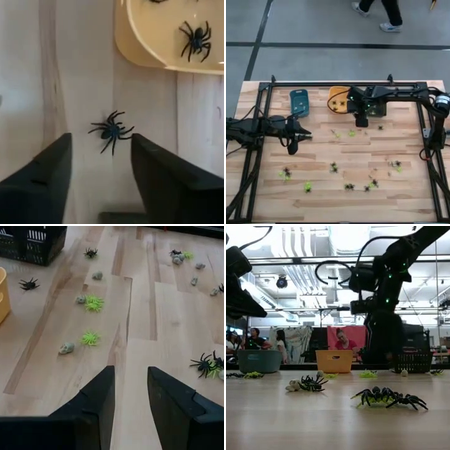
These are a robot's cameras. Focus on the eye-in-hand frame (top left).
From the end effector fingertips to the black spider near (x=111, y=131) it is 5 centimeters.
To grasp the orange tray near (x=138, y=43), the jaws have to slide right.
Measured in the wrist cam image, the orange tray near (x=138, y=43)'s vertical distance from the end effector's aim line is 5 centimeters up.
